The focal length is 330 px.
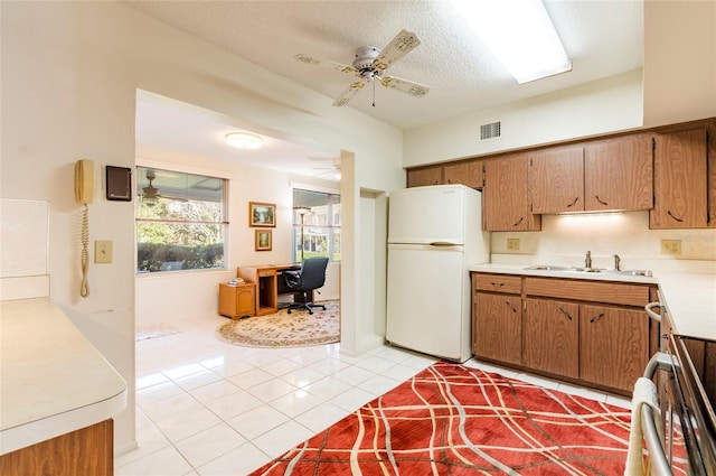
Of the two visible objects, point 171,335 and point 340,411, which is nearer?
point 340,411

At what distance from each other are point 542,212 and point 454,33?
71.4 inches

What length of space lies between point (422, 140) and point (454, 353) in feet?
7.63

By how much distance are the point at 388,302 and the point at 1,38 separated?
334cm

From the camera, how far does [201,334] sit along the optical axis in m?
4.14

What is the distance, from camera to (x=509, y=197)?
3285 mm

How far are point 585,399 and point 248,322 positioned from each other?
3984 mm

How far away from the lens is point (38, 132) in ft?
5.38

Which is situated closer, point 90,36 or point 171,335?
point 90,36

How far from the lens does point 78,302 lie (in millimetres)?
1760

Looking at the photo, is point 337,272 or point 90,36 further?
point 337,272

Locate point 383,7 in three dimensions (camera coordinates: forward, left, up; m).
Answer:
(1.89, -0.14, 1.31)

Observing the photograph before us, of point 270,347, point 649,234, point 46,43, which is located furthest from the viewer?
point 270,347

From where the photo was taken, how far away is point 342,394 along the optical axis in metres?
2.54

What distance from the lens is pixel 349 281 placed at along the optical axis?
11.1 ft

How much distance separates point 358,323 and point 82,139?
2636mm

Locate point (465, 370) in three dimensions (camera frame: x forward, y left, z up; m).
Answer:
(3.00, -0.98, -1.20)

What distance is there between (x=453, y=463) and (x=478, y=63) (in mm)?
2619

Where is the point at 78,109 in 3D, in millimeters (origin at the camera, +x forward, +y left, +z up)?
(1754, 1478, 681)

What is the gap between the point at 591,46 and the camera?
2258mm

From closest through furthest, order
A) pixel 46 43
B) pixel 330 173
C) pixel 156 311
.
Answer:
pixel 46 43 < pixel 156 311 < pixel 330 173

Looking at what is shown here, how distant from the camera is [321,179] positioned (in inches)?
265

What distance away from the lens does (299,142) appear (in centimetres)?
293
